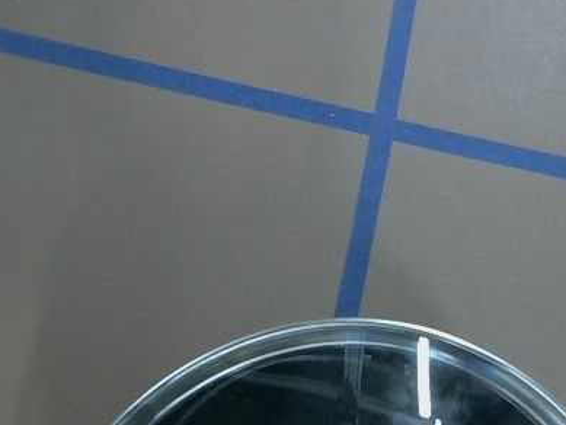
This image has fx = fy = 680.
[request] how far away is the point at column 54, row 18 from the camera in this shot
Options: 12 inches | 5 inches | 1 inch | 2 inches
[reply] 12 inches
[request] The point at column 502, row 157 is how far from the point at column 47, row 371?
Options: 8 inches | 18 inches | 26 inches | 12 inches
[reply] 8 inches
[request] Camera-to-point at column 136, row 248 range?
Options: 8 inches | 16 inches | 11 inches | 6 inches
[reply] 11 inches
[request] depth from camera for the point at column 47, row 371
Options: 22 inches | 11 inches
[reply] 11 inches
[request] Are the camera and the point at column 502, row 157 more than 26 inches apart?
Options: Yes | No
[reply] No
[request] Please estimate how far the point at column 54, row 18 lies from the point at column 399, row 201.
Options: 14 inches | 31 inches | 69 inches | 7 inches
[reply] 7 inches
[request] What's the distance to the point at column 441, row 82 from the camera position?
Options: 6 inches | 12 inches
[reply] 12 inches
